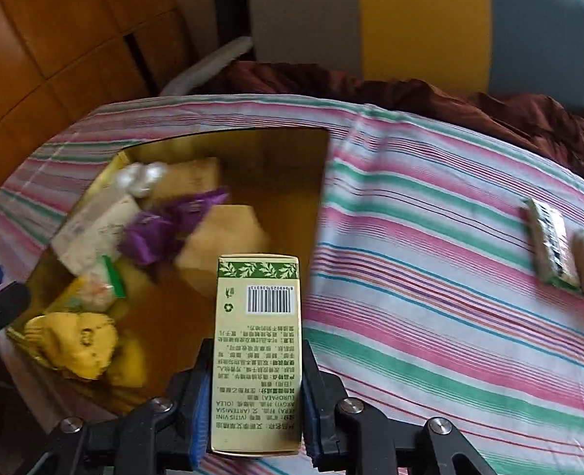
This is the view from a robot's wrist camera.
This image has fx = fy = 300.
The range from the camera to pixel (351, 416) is 7.1 cm.
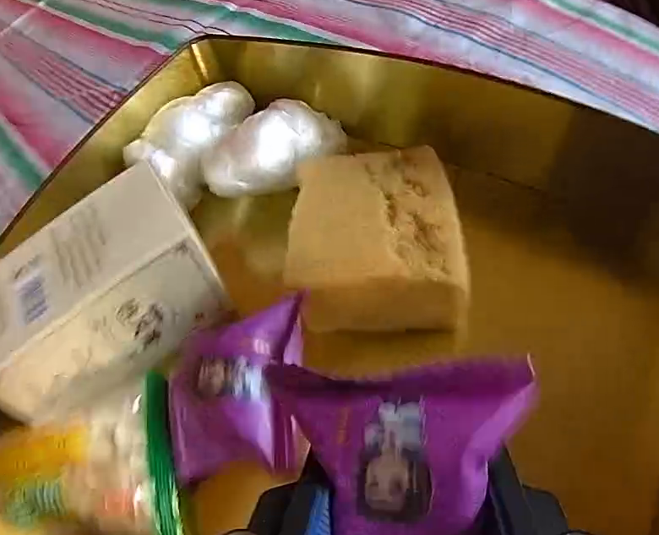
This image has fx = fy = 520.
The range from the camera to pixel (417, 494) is 8.7 cm.
